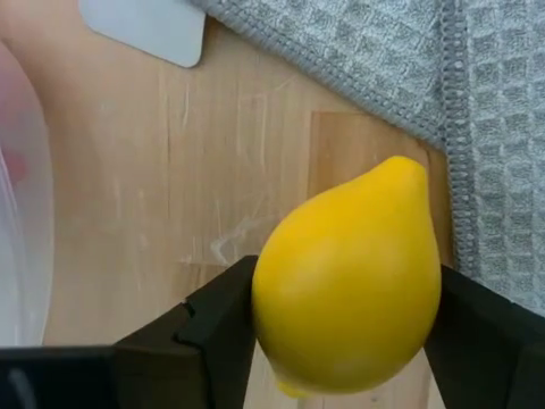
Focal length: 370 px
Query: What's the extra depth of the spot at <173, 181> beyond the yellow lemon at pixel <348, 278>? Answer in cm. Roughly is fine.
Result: Estimated 4 centimetres.
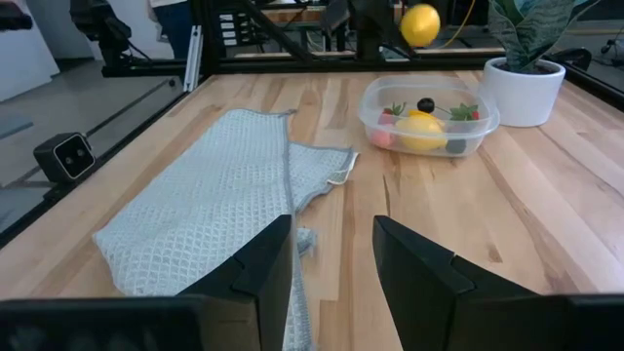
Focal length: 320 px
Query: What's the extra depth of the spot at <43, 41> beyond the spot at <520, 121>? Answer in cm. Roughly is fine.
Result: Estimated 312 centimetres.
